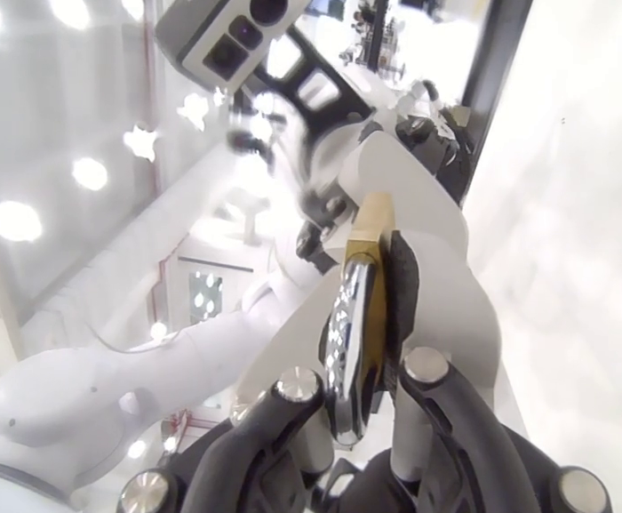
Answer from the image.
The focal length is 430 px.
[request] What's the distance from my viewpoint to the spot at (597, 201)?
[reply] About 24.3 centimeters.
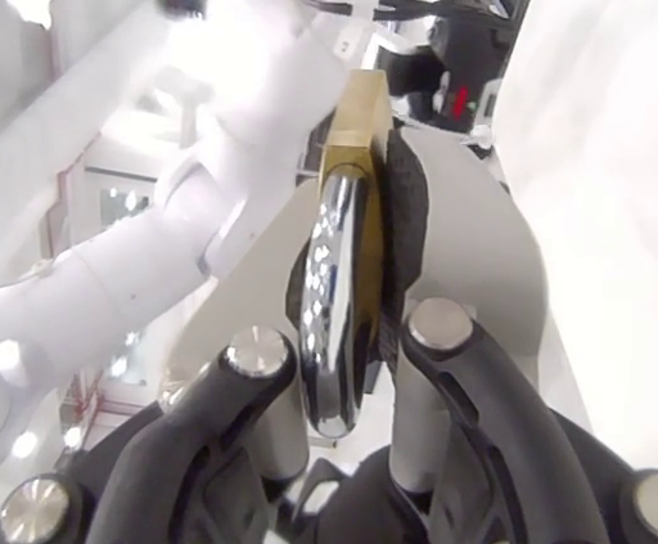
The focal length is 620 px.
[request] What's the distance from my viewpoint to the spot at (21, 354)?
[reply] About 45.5 centimeters.
